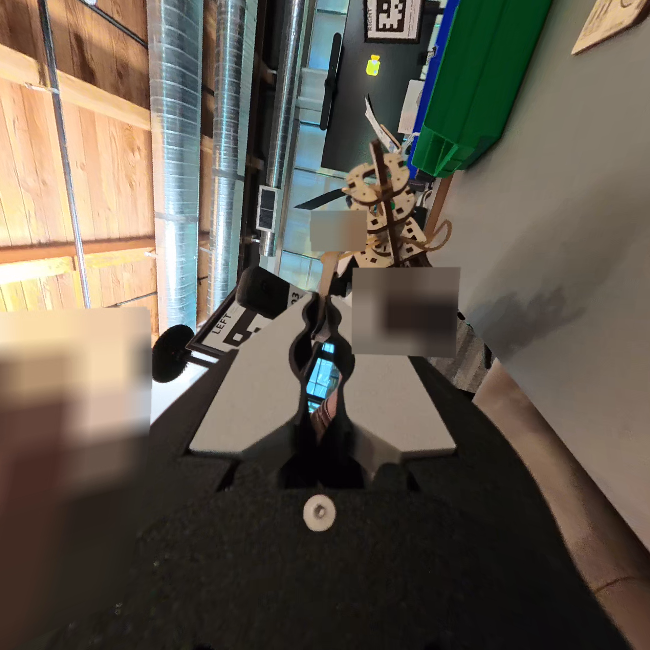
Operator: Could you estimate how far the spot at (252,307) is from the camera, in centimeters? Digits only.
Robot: 27.3
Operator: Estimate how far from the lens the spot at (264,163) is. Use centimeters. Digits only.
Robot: 483.2
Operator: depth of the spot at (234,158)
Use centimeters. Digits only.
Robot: 323.2
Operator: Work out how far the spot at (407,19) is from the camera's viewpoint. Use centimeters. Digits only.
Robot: 140.1
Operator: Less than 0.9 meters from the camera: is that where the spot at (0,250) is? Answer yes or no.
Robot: No
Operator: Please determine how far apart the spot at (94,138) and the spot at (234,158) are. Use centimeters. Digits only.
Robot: 130.4
